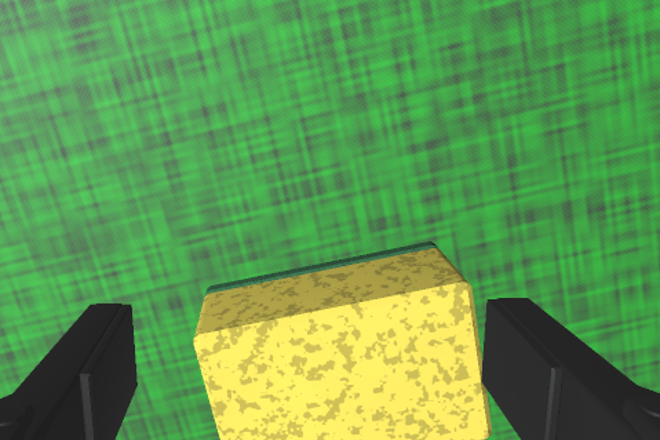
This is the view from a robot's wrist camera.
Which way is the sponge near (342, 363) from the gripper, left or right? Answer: right
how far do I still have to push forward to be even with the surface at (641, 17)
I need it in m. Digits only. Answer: 0.072
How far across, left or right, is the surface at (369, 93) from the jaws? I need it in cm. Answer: 2.6 to the right
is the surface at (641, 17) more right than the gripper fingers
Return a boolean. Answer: true
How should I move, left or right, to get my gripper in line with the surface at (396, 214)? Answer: right
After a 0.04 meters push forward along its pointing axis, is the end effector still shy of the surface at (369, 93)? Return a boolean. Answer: true
